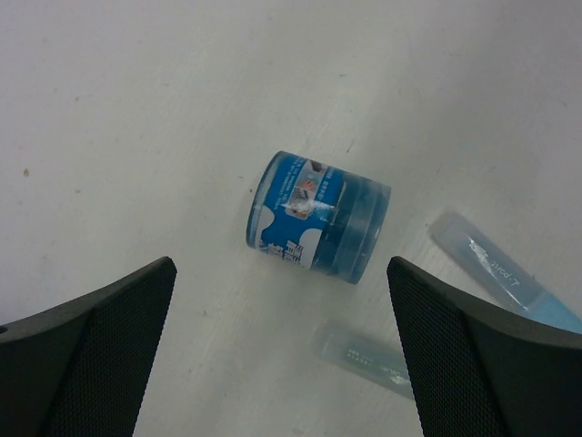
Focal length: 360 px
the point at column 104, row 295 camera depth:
10.1 centimetres.
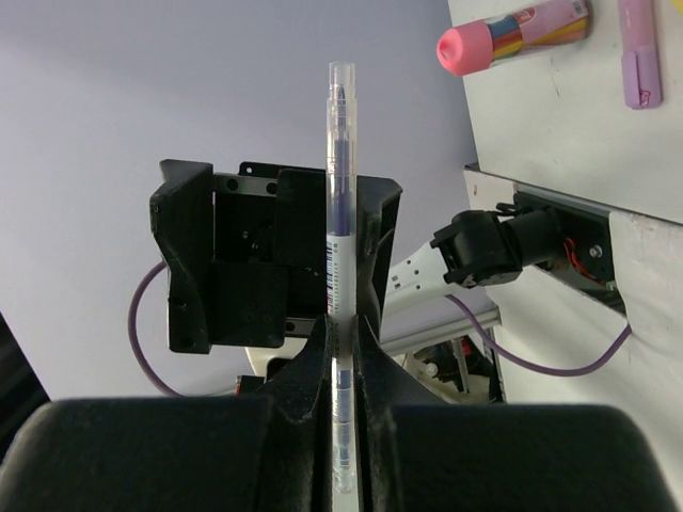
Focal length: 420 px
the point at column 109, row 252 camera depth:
74.8 centimetres.
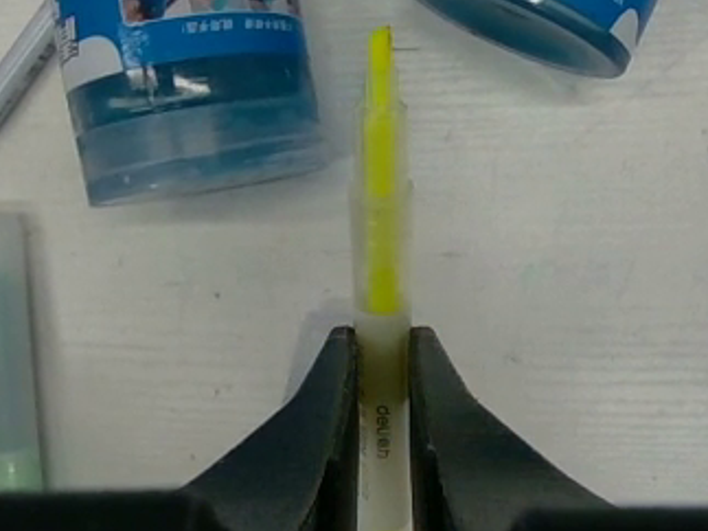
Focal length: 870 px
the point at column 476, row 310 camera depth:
26.1 centimetres.
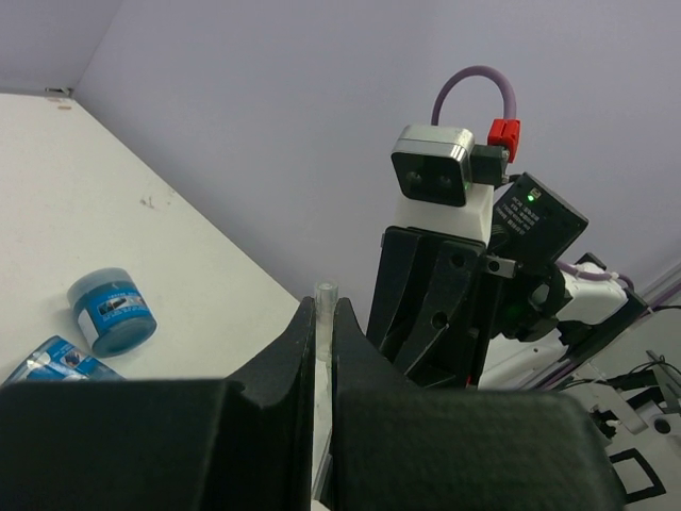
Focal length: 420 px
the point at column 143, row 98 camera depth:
77.6 centimetres.
